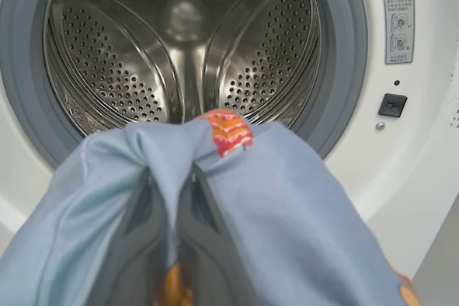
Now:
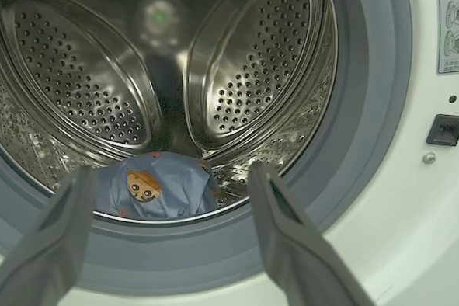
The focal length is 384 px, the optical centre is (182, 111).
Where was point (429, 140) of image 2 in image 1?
[380, 113]
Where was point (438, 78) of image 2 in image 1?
[386, 67]
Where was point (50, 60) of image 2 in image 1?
[88, 49]
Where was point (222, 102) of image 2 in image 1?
[232, 91]
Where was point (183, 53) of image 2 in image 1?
[202, 48]
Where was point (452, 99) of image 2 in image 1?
[396, 82]
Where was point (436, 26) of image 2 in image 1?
[384, 30]
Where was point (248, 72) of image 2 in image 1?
[256, 66]
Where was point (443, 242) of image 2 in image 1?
[390, 190]
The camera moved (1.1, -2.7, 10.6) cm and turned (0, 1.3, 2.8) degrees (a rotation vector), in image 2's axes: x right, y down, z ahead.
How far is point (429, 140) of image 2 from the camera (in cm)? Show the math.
Match in image 1: (380, 113)
Lens distortion: small
Corrected for the turn = (380, 113) rotated by (0, -1.3, -2.8) degrees = (369, 104)
Parallax in x = 369 − 429 = -60 px
Pixels from centre = 369 − 182 = 187 px
Depth = (focal length × move right − pixels from centre × move ahead) / parallax = (384 × 1.1 − 187 × 10.6) / (-60) = (422.4 − 1982.2) / (-60) = -1559.8 / (-60) = 26.0 cm
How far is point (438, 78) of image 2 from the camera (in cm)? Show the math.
Match in image 1: (386, 67)
Lens distortion: small
Corrected for the turn = (386, 67) rotated by (0, -1.3, -2.8) degrees = (373, 58)
Parallax in x = 373 − 438 = -65 px
Pixels from centre = 373 − 182 = 191 px
Depth = (focal length × move right − pixels from centre × move ahead) / parallax = (384 × 1.1 − 191 × 10.6) / (-65) = (422.4 − 2024.6) / (-65) = -1602.2 / (-65) = 24.6 cm
